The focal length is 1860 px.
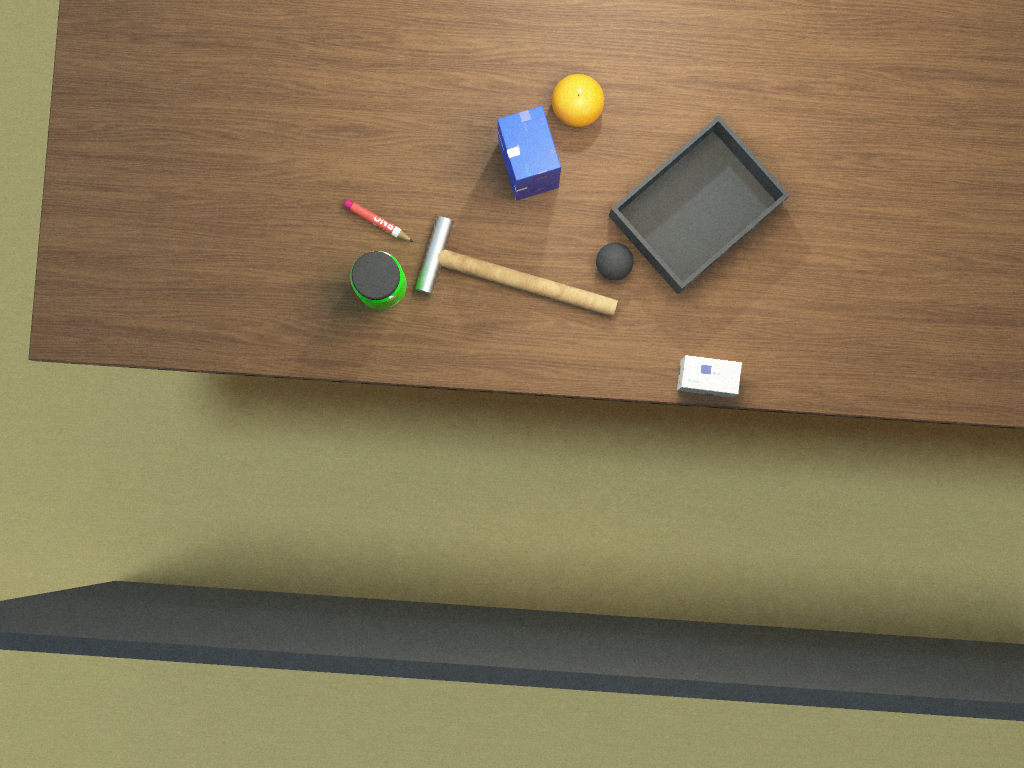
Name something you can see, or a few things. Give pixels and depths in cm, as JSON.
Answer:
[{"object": "bin", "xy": [698, 204], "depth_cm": 269.5}]

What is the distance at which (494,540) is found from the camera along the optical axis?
11.258 ft

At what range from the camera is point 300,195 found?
270.0cm

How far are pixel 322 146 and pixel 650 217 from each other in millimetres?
488

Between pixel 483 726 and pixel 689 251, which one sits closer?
pixel 689 251

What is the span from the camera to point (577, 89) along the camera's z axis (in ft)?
8.660

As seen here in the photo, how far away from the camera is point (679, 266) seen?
105.84 inches

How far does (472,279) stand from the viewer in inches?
105.94

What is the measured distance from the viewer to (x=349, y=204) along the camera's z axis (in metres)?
2.685

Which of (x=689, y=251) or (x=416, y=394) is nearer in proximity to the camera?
(x=689, y=251)

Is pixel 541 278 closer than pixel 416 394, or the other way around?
pixel 541 278

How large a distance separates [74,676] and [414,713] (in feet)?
2.065

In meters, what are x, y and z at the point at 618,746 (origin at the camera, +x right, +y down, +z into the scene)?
(0.195, 0.665, 3.405)

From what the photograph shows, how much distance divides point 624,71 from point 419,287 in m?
0.437

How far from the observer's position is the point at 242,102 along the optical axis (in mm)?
2709

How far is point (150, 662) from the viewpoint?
134.56 inches

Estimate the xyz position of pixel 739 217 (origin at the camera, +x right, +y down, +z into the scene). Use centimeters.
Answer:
(33.0, -24.1, 269.3)

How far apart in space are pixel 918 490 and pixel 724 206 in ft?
3.203
